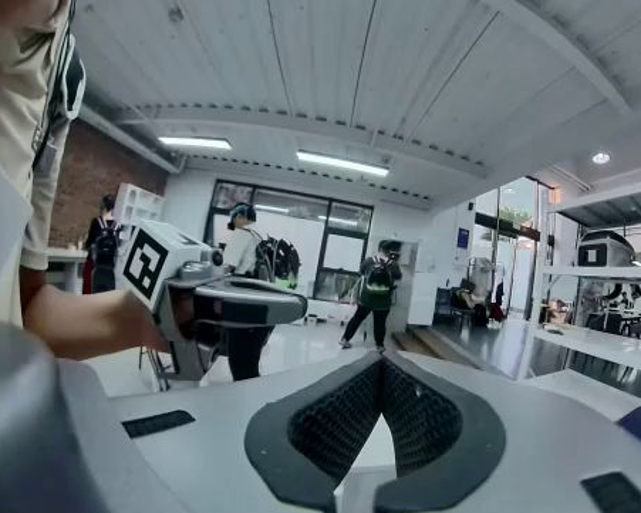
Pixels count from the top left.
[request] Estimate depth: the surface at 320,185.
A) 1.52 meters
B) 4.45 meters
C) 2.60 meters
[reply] B) 4.45 meters
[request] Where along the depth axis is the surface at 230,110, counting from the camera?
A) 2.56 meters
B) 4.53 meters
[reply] A) 2.56 meters
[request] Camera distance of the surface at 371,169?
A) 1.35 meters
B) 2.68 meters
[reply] B) 2.68 meters
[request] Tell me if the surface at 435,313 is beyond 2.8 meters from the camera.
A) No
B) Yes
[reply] B) Yes
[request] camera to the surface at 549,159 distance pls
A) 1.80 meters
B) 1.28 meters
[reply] B) 1.28 meters
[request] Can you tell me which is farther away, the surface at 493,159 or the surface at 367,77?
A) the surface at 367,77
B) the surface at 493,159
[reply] B) the surface at 493,159
